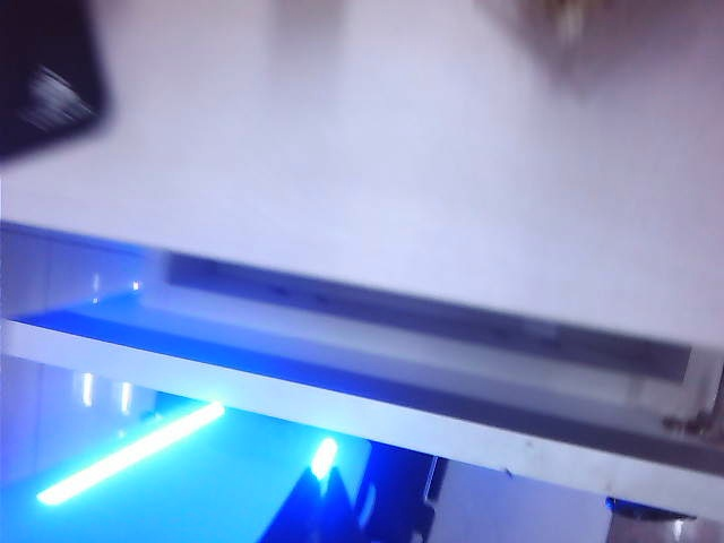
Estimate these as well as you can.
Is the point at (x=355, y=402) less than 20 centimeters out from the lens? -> No
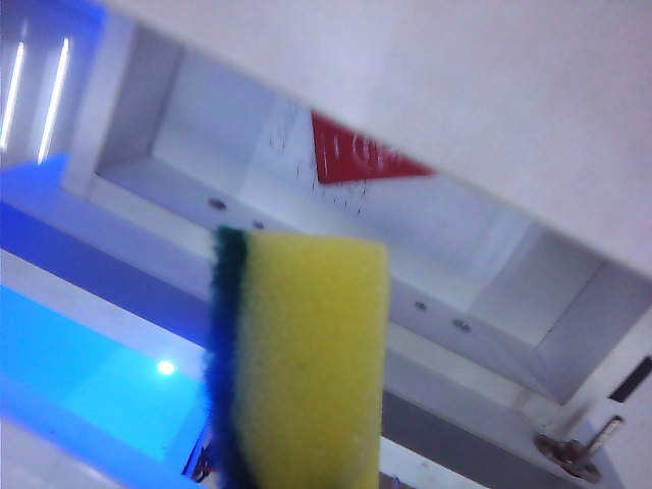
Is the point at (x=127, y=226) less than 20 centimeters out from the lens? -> No
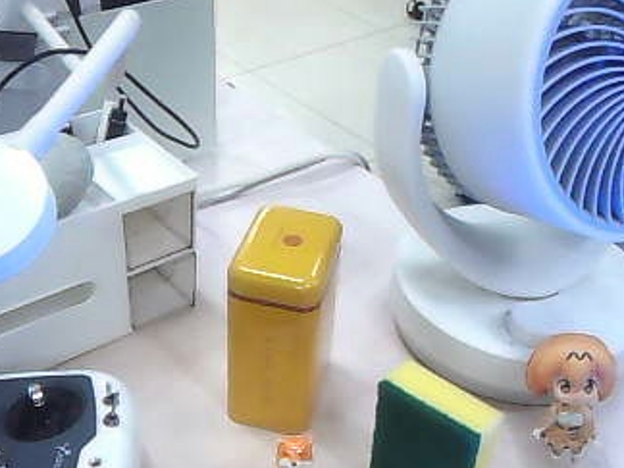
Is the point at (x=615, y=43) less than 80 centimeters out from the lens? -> Yes
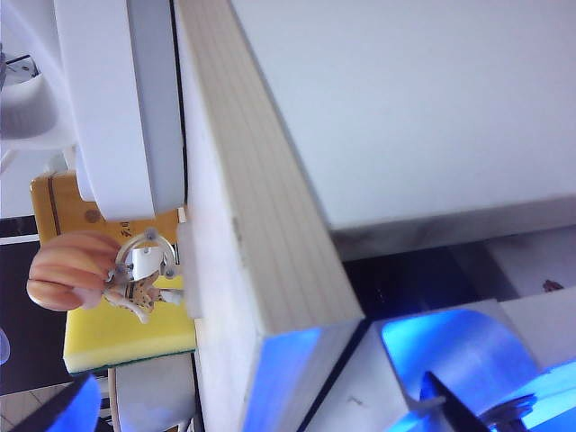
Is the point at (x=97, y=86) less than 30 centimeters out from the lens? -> Yes
